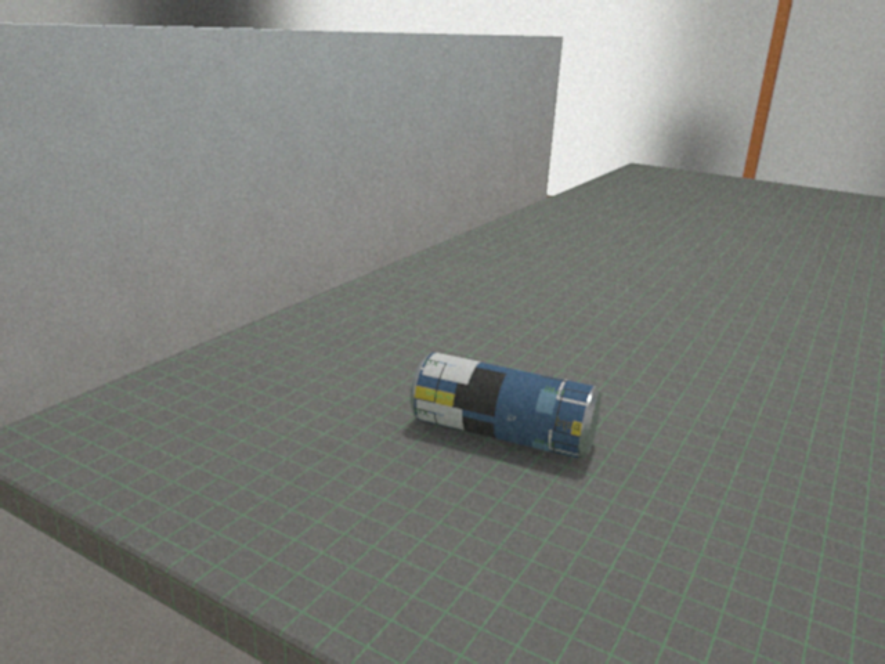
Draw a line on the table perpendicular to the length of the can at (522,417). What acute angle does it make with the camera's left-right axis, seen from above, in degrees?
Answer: 70
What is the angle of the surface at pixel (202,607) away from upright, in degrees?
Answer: 0
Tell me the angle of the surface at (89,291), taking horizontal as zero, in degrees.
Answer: 90
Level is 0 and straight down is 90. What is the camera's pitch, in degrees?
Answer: 23
